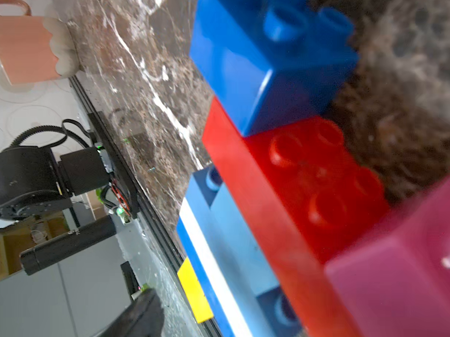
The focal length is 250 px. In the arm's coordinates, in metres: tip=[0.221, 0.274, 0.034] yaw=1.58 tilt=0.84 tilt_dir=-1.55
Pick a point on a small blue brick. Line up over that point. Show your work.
Small blue brick: at (273, 57)
Spot straight below the gripper: (250, 301)
Offset right in the image ≈ 0.010 m
Offset up in the image ≈ 0.083 m
Image right, in the arm's axes = (cos(yaw), sin(yaw)) = (cos(1.58), sin(1.58)) = (-0.009, 1.000)
Image up, in the arm's axes = (-sin(yaw), cos(yaw)) = (-1.000, -0.009)
Move = offset right * image right + offset up * image up = 0.010 * (-0.009, 1.000) + 0.083 * (-1.000, -0.009) = (-0.083, 0.009) m
Target = tip + move = (0.221, 0.274) + (-0.083, 0.009) = (0.138, 0.283) m
Distance to move = sqrt((-0.083)^2 + 0.009^2) = 0.083 m
Lined up before the move (within 0.02 m)? 0.083 >= 0.02, so no
